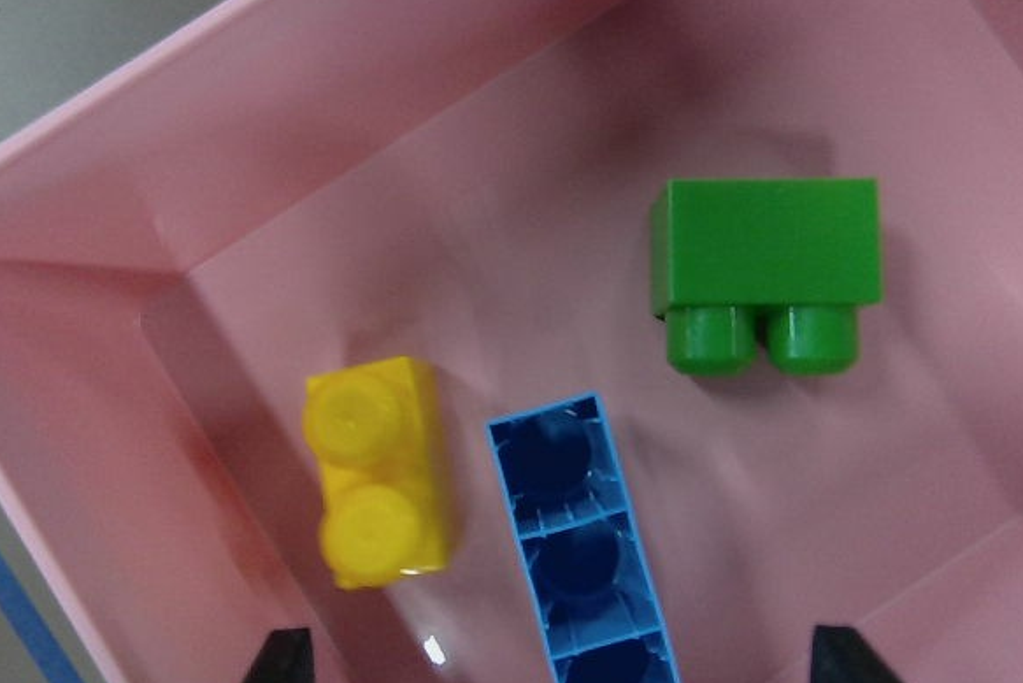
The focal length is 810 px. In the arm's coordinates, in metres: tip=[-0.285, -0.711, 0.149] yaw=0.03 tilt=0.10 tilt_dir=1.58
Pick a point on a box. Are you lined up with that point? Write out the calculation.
Box: pixel (406, 151)
Where the gripper would land: (538, 508)
Gap right in the picture ≈ -0.045 m
Gap up in the picture ≈ 0.125 m
Picture right, in the arm's axes = (cos(yaw), sin(yaw)) = (cos(0.03), sin(0.03)) = (1.000, 0.030)
Picture up, in the arm's axes = (-sin(yaw), cos(yaw)) = (-0.030, 1.000)
Move = gap right · picture right + gap up · picture up = -0.045 · (1.000, 0.030) + 0.125 · (-0.030, 1.000) = (-0.049, 0.124) m
New position = tip + move = (-0.285, -0.711) + (-0.049, 0.124) = (-0.334, -0.587) m
Distance to move = √((-0.049)² + 0.124²) = 0.133 m
Lined up (within 0.02 m)? 0.133 ≥ 0.02, so no
